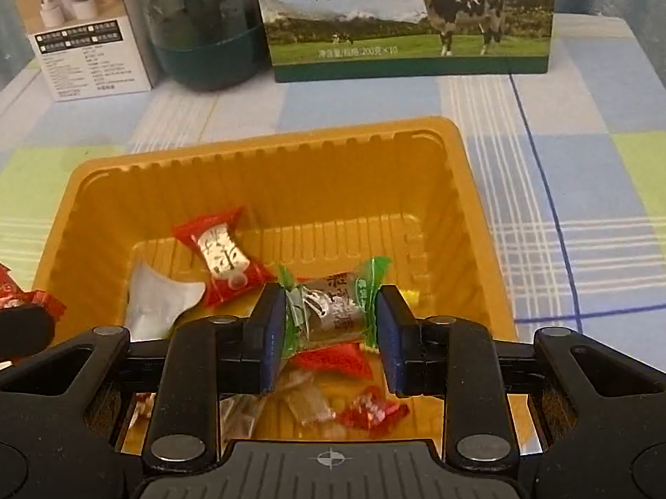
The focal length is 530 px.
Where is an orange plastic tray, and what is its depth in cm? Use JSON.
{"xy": [333, 198], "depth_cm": 35.7}
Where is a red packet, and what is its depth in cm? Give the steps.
Location: (209, 236)
Edges: (205, 215), (240, 294)
Span in the image = sqrt((240 - 205)^2 + (294 - 215)^2) = 86 px
True span ≈ 5.7 cm
Depth = focal length * true span / span in the image = 530 * 5.7 / 86 = 35.1 cm
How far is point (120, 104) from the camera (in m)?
0.53
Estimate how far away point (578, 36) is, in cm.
52.2
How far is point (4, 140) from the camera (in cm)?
51.1
